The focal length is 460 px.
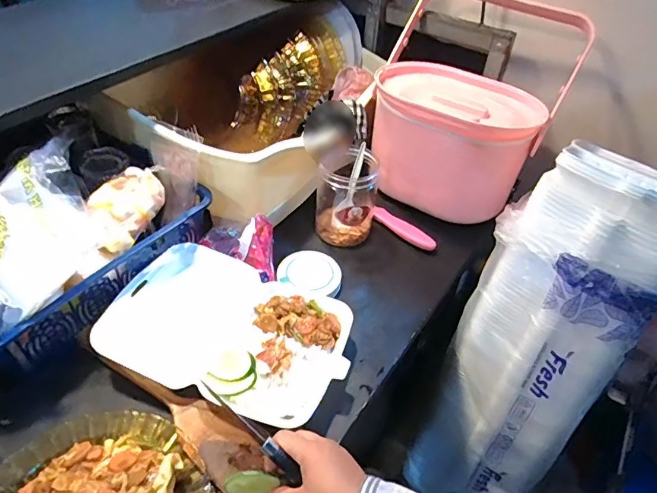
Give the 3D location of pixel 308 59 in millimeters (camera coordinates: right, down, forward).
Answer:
(-34, -315, 778)

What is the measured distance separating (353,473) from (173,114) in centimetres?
61.9

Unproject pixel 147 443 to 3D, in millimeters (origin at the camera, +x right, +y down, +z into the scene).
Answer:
(-181, 197, 463)

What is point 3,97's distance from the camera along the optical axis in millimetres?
506

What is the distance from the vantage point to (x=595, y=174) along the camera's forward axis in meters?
0.52

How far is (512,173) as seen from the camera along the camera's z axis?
0.67 metres

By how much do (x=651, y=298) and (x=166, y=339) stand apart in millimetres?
548

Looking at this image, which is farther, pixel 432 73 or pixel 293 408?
pixel 432 73

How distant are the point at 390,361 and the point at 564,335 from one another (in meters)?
0.22

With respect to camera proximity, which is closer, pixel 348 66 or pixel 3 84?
pixel 3 84

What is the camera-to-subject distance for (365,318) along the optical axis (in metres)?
0.62

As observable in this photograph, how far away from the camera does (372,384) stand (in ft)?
1.81

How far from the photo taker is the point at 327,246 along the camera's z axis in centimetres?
72.6

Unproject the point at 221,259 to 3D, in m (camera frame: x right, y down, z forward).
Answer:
(-0.144, 0.017, 0.623)

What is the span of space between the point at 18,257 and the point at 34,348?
0.10 metres

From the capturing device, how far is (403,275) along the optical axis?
694mm

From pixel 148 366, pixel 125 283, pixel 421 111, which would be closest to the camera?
pixel 148 366

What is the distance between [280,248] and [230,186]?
0.520ft

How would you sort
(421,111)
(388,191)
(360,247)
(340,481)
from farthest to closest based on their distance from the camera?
1. (388,191)
2. (360,247)
3. (421,111)
4. (340,481)

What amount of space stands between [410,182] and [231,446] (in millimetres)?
480

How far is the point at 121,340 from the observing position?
20.11 inches

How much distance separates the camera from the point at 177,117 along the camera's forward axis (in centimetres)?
77.1

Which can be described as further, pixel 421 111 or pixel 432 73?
pixel 432 73
